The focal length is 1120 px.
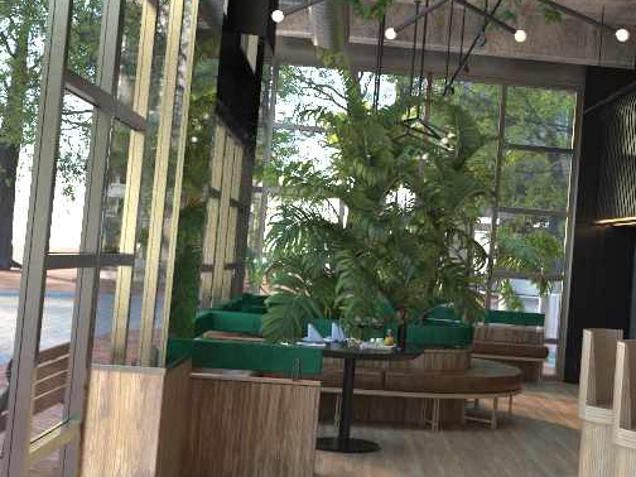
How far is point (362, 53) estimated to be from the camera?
1409 cm

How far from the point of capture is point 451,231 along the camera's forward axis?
10.6 metres

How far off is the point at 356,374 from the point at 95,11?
4.51 metres

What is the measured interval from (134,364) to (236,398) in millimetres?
1132

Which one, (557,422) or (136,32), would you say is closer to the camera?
(136,32)

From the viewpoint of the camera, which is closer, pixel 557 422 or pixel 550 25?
pixel 557 422

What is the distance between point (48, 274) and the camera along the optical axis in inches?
207

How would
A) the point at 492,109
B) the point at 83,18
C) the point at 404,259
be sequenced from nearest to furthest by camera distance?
the point at 83,18, the point at 404,259, the point at 492,109

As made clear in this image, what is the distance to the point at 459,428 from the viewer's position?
379 inches

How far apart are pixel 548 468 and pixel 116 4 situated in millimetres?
4432

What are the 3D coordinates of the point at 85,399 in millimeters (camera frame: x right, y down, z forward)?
(-1169, 816, 5961)

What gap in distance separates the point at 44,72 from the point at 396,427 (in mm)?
5461

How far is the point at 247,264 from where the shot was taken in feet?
33.4

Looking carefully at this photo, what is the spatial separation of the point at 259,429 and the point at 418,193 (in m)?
4.11

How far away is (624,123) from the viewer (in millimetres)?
12748

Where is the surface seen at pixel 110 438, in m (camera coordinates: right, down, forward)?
(-1.04, 1.02, 5.96)

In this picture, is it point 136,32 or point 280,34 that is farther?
point 280,34

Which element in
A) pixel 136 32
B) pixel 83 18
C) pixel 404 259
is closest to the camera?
pixel 83 18

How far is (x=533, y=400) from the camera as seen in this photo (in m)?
11.9

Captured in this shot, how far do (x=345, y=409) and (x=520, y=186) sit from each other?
6488mm

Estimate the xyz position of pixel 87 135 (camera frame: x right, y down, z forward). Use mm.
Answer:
(-1128, -513, 5739)

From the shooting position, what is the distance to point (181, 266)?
6.21m

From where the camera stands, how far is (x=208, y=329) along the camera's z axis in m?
9.72
